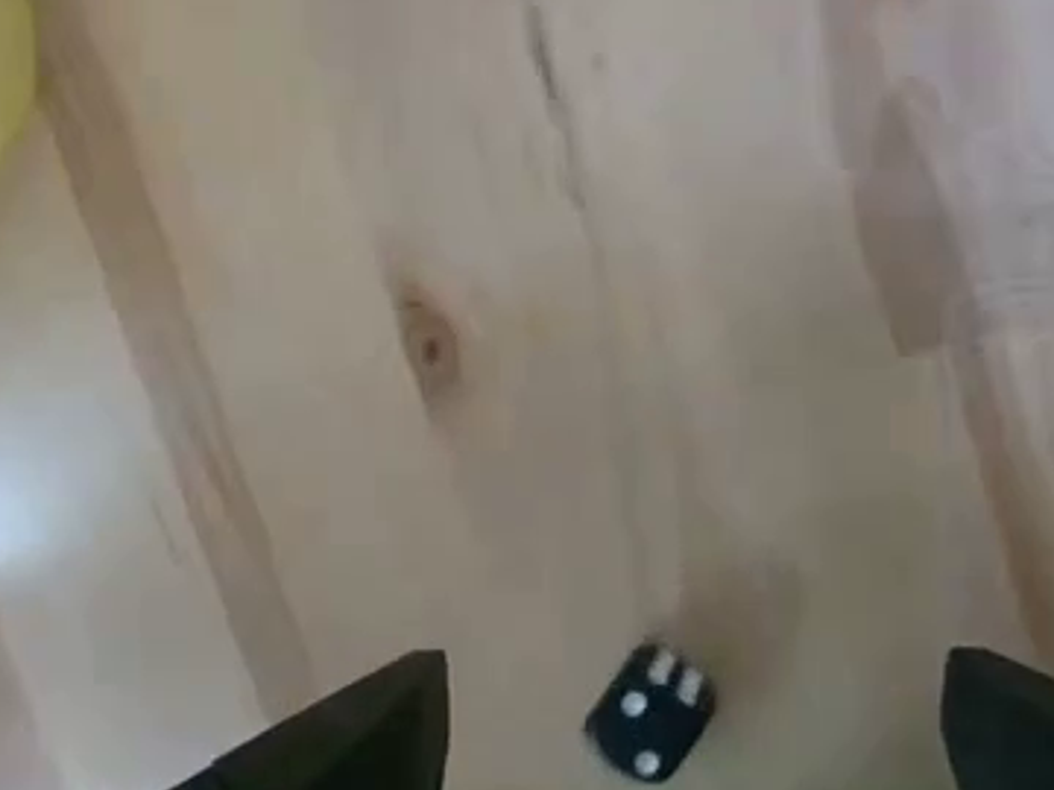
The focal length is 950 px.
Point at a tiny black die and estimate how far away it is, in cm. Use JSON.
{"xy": [654, 709], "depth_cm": 12.4}
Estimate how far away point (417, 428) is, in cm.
13.4
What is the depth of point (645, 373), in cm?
12.5
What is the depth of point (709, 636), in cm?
13.0
